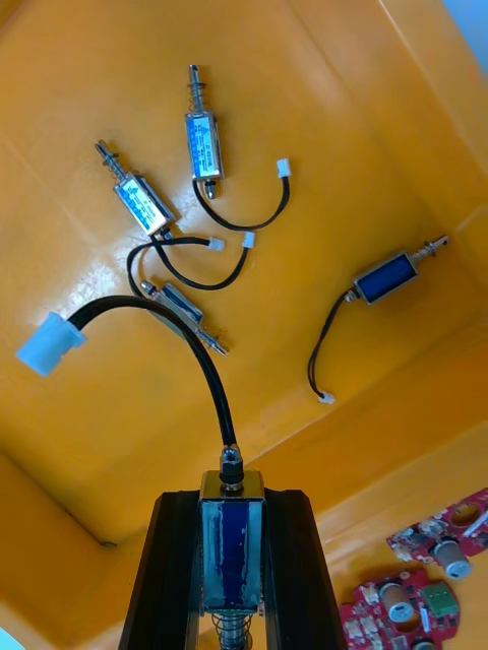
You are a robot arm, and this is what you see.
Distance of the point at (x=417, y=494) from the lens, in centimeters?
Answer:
17.9 cm
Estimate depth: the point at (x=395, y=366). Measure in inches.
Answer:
9.1 in
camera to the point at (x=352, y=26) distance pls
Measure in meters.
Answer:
0.152 m
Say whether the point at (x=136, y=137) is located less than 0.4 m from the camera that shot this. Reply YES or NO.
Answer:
YES
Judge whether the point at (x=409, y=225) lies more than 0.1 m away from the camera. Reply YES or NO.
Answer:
YES
